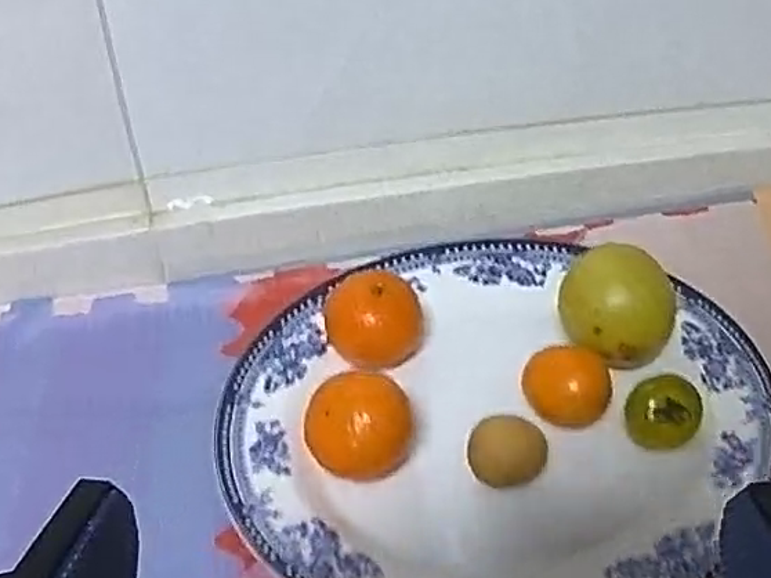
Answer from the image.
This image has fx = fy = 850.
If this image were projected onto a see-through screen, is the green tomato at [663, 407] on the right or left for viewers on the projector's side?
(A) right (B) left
(A) right
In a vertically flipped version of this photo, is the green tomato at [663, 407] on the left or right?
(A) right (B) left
(A) right
